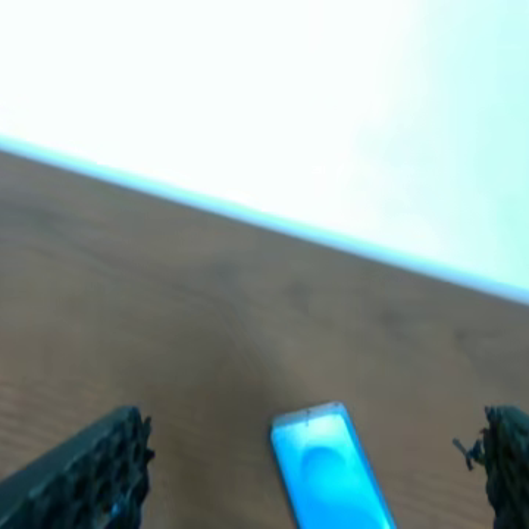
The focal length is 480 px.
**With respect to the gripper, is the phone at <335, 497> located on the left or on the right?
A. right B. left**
A

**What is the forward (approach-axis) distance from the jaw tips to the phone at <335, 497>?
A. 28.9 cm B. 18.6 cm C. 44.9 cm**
B

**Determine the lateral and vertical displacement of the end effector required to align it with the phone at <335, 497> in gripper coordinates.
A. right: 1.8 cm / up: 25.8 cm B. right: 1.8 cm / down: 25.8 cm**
B

